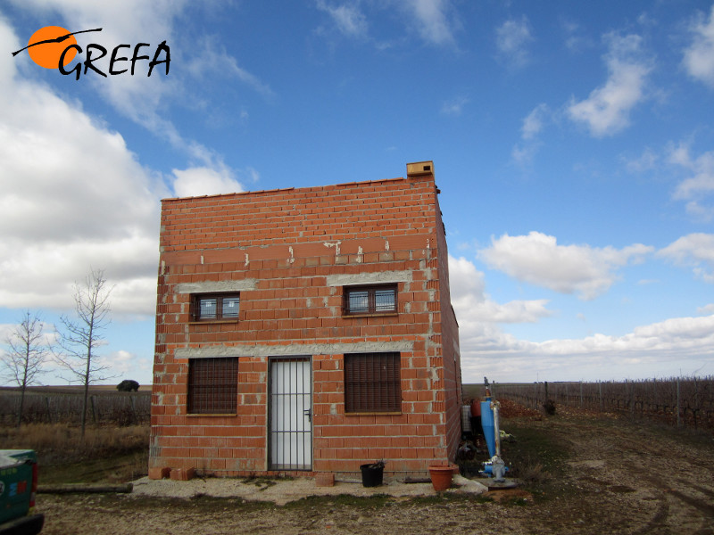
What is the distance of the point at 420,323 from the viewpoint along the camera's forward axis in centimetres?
989

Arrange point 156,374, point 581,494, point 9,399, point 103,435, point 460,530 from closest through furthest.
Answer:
point 460,530 → point 581,494 → point 156,374 → point 103,435 → point 9,399

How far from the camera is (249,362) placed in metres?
10.4

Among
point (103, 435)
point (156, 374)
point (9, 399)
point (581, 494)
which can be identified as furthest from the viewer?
point (9, 399)

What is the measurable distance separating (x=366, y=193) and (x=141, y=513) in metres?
7.04

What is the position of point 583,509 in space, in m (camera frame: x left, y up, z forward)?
(-3.56, -3.82, 8.02)

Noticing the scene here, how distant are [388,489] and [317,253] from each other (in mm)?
4690

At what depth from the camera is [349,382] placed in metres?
10.0

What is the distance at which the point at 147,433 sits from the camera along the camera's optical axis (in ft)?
63.1

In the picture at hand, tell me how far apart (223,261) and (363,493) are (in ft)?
17.8

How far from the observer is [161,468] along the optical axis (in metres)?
10.2

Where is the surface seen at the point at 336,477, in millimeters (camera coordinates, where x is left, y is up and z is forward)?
(378, -3953, 9578)

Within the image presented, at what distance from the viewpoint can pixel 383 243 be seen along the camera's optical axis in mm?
10320

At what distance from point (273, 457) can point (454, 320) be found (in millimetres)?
8609

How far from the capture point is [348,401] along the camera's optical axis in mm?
9938

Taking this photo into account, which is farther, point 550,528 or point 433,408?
point 433,408

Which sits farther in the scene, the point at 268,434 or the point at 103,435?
the point at 103,435

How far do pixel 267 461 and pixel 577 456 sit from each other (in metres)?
8.51

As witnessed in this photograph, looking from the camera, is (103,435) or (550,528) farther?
(103,435)

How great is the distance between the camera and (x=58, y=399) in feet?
88.5

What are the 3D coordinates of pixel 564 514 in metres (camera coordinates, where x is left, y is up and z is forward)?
(-3.16, -3.75, 7.75)

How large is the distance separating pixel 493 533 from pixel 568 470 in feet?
18.6

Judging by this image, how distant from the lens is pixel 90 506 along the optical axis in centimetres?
882
